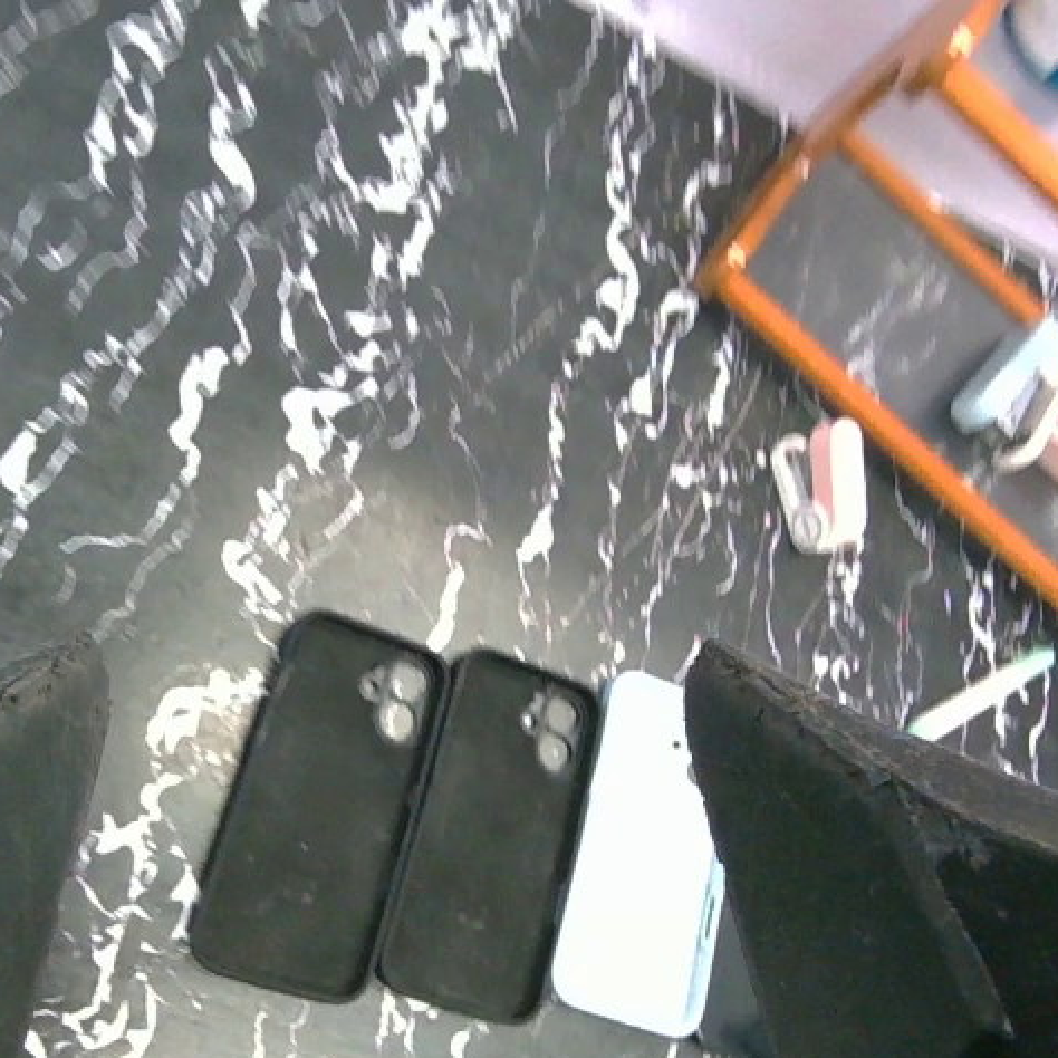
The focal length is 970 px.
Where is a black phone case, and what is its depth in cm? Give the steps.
Pixel: (318, 815)
Edge pixels: (269, 988), (368, 629)
Span in pixels = sqrt((368 - 269)^2 + (988 - 629)^2) = 372 px
Real span ≈ 15.2 cm
Depth = focal length * real span / span in pixels = 970 * 15.2 / 372 = 39.6 cm
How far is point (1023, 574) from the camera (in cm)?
56.3
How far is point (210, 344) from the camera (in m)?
0.448
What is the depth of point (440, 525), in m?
0.462
